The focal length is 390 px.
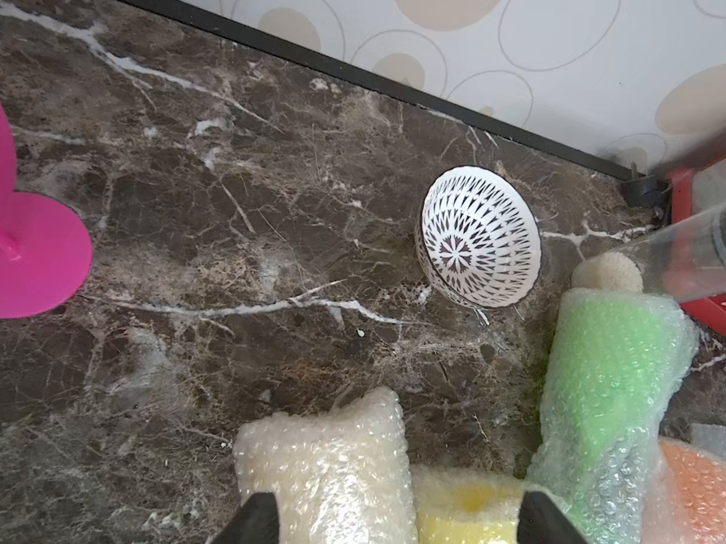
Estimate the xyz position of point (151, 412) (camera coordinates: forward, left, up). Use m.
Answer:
(0.258, 0.131, -0.083)

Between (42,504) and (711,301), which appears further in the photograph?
(711,301)

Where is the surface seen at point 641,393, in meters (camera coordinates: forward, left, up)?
(0.275, -0.209, -0.086)

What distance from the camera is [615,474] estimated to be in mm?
257

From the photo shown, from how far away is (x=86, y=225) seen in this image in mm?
278

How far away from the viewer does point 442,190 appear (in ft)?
1.07

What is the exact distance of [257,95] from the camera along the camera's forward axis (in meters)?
0.34

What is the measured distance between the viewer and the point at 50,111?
0.29 meters

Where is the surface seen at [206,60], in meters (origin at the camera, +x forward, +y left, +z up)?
(0.338, 0.124, 0.159)

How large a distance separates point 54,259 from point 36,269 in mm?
10

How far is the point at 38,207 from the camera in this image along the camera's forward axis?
27.0 cm

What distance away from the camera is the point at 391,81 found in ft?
1.37

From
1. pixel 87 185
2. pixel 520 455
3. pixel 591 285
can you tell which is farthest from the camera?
pixel 591 285

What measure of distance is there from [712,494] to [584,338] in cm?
14.8

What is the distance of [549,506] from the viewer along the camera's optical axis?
0.08m

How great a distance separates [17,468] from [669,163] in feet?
2.34

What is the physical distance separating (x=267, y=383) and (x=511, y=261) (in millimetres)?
222

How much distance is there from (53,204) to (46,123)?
0.06 metres

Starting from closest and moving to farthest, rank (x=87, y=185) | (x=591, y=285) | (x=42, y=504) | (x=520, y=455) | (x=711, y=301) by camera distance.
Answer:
(x=42, y=504), (x=87, y=185), (x=520, y=455), (x=591, y=285), (x=711, y=301)

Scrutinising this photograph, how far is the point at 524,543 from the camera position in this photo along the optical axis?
3.43 inches

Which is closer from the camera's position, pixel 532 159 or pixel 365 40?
pixel 365 40

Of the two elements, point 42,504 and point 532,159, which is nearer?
point 42,504

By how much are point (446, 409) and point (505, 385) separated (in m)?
0.07
